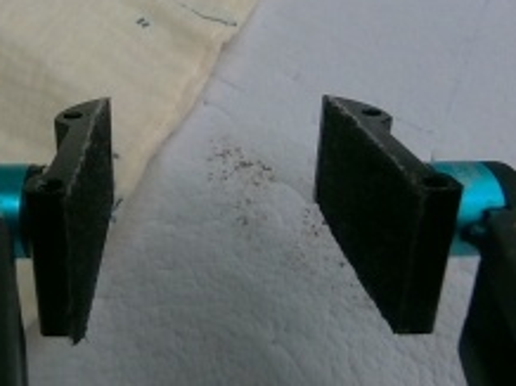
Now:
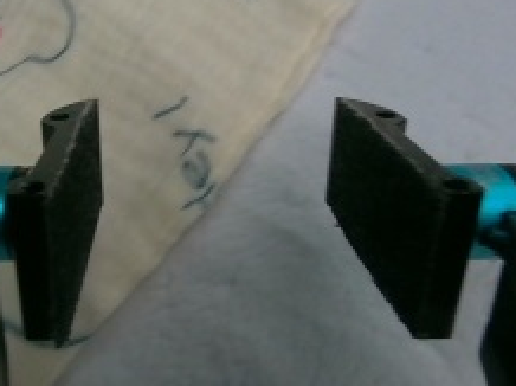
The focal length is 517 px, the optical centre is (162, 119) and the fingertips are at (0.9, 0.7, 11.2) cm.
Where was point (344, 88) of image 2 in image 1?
[221, 114]
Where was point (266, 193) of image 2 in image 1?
[171, 207]
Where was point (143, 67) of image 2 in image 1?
[48, 91]
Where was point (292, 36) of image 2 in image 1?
[182, 60]
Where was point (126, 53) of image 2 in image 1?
[32, 79]
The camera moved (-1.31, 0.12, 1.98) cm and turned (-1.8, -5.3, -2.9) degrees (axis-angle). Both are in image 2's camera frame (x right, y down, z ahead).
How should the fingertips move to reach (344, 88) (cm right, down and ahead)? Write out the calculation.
Match in image 1: (221, 114)
Lens distortion: small
Without the rotation = (221, 114) rotated by (1.8, 5.3, 2.9) degrees = (271, 102)
Parallax in x = 271 - 344 = -73 px
Pixels from centre = 271 - 162 = 109 px
Depth = (focal length * move right - pixels from centre * move ahead) / parallax = (517 * (-1.31) - 109 * 1.98) / (-73) = (-677.27 - 215.82) / (-73) = -893.09 / (-73) = 12.2 cm
Right of the camera = (x - centre x) * depth / focal length = (344 - 162) * 12.2 / 517 = 4.3 cm
Down from the camera = (y - centre y) * depth / focal length = (88 - 119) * 12.2 / 517 = -0.7 cm
Offset = (right, down, depth) - fingertips = (4.3, -0.7, 12.2) - (0.9, 0.7, 11.2) = (3.4, -1.4, 1.0) cm
Would closing now pinch that exact spot? maybe
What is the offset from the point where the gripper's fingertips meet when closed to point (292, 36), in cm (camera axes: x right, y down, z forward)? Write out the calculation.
Match in image 1: (182, 60)
Lens distortion: small
Without the rotation = (182, 60) rotated by (1.8, 5.3, 2.9) degrees = (234, 45)
Parallax in x = 234 - 292 = -58 px
Pixels from centre = 234 - 162 = 72 px
Depth = (focal length * move right - pixels from centre * move ahead) / parallax = (517 * (-1.31) - 72 * 1.98) / (-58) = (-677.27 - 142.56) / (-58) = -819.83 / (-58) = 14.1 cm
Right of the camera = (x - centre x) * depth / focal length = (292 - 162) * 14.1 / 517 = 3.5 cm
Down from the camera = (y - centre y) * depth / focal length = (36 - 119) * 14.1 / 517 = -2.3 cm
Offset = (right, down, depth) - fingertips = (3.5, -2.3, 14.1) - (0.9, 0.7, 11.2) = (2.6, -3.0, 2.9) cm
Would closing now pinch that exact spot? no
